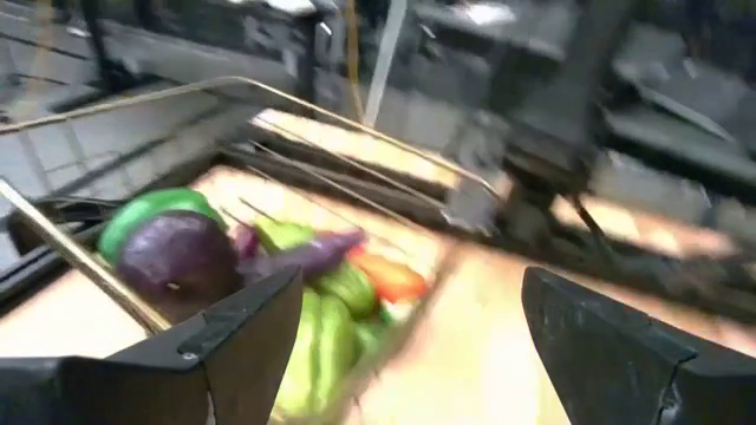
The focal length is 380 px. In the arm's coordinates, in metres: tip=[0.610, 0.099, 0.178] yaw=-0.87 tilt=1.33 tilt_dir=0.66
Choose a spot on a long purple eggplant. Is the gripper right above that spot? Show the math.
Long purple eggplant: pixel (319, 255)
Going straight down, the gripper lands: below the picture
Offset right in the picture ≈ -0.040 m
Offset up in the picture ≈ 0.133 m
Picture right, in the arm's axes = (cos(yaw), sin(yaw)) = (cos(-0.87), sin(-0.87)) = (0.645, -0.764)
Picture up, in the arm's axes = (-sin(yaw), cos(yaw)) = (0.764, 0.645)
Move = offset right · picture right + offset up · picture up = -0.040 · (0.645, -0.764) + 0.133 · (0.764, 0.645) = (0.076, 0.116) m
Target = tip + move = (0.610, 0.099) + (0.076, 0.116) = (0.686, 0.215) m
Distance to move = √(0.076² + 0.116²) = 0.139 m
Lined up (within 0.02 m)? 0.139 ≥ 0.02, so no
